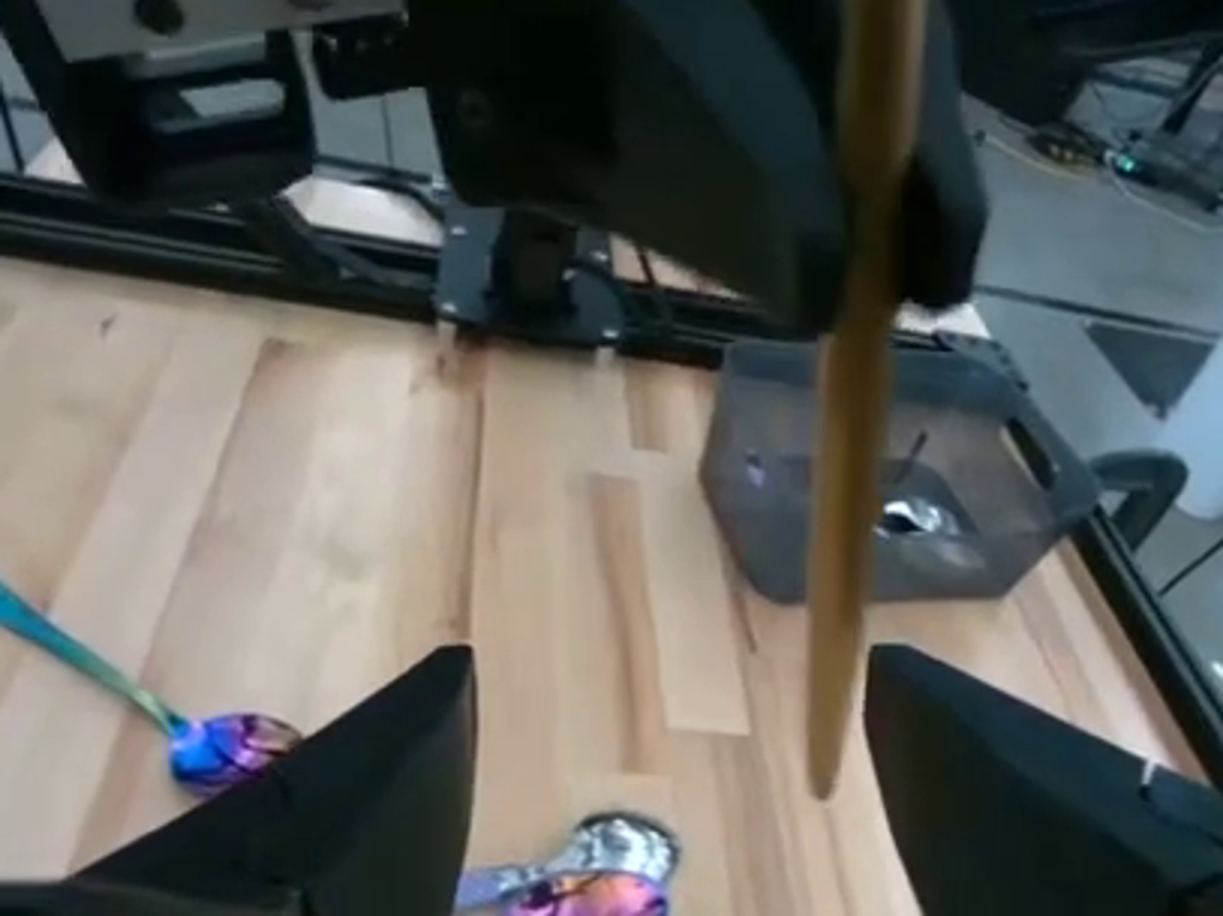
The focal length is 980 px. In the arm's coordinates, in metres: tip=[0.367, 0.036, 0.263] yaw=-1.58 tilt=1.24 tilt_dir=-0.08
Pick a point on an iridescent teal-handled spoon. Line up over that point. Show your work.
Iridescent teal-handled spoon: pixel (223, 746)
Spot straight below the gripper: (687, 679)
Offset right in the image ≈ -0.104 m
Offset up in the image ≈ 0.164 m (measured parallel to the ground, though from here the point appears below the landing spot)
Image right, in the arm's axes = (cos(yaw), sin(yaw)) = (cos(-1.58), sin(-1.58)) = (-0.009, -1.000)
Image up, in the arm's axes = (-sin(yaw), cos(yaw)) = (1.000, -0.009)
Move = offset right × image right + offset up × image up = -0.104 × (-0.009, -1.000) + 0.164 × (1.000, -0.009) = (0.165, 0.103) m
Target = tip + move = (0.367, 0.036) + (0.165, 0.103) = (0.532, 0.139) m
Length of the move = √(0.165² + 0.103²) = 0.195 m
Already lined up (within 0.02 m)? 0.195 ≥ 0.02, so no
